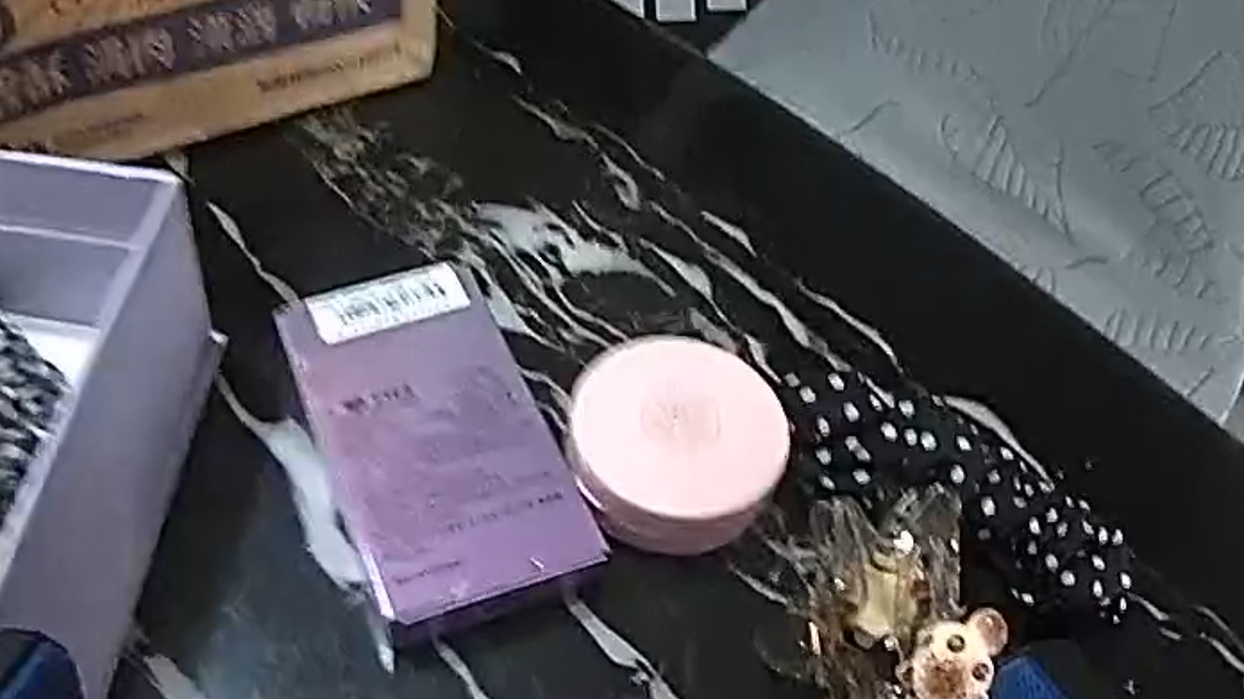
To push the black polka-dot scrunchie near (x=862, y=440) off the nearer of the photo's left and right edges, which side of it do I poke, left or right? left
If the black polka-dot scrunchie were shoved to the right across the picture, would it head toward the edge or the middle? the edge
